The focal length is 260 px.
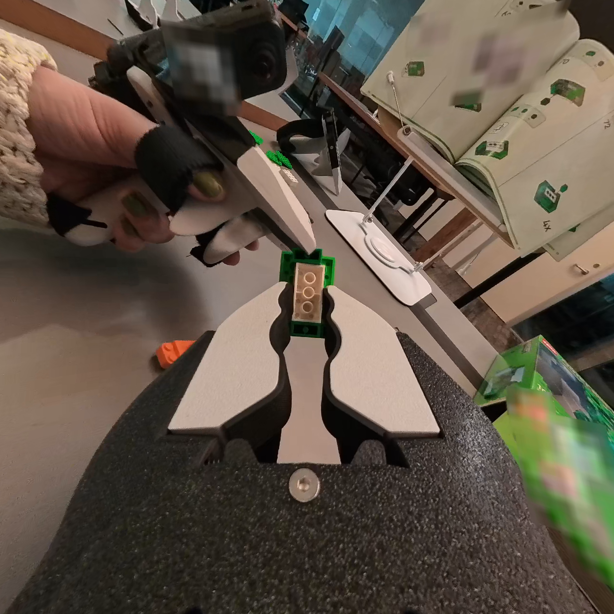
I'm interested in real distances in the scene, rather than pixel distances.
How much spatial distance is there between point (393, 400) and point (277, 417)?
3.2cm

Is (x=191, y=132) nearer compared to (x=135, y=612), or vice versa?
(x=135, y=612)

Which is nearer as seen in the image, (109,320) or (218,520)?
(218,520)

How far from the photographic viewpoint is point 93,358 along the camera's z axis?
0.484 feet

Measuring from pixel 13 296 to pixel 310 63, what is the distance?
533.0 centimetres

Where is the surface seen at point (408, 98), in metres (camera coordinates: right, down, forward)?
(0.144, -0.296, 0.367)

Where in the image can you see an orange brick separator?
[172, 352]

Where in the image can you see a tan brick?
(308, 294)

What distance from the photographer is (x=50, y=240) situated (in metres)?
0.175

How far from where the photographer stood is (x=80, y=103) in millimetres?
118

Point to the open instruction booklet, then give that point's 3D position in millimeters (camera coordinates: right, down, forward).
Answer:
[531,116], at (266, -225, 305)

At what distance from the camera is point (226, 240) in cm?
16.6

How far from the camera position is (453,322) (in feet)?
1.587

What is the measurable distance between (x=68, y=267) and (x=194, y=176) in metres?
0.123

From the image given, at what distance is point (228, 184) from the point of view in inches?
5.22

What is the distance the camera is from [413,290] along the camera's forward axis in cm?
46.0

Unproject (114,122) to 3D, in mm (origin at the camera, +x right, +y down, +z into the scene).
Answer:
(-91, -87, 121)

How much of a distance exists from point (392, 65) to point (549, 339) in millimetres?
3870

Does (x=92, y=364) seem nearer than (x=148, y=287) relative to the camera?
Yes

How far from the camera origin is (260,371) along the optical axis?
0.255 ft
